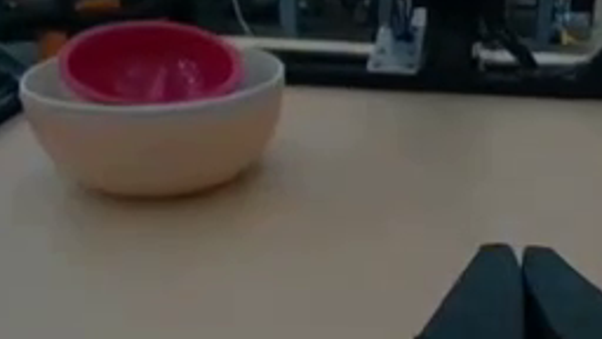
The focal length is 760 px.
### i need the depth for the white-grey outer bowl at pixel (154, 130)
Approx. 19.7 inches

### Need the farther of the magenta-red bowl and the spot at (455, 27) from the camera.
The spot at (455, 27)

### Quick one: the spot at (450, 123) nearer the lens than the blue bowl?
I don't see the blue bowl anywhere in the frame.

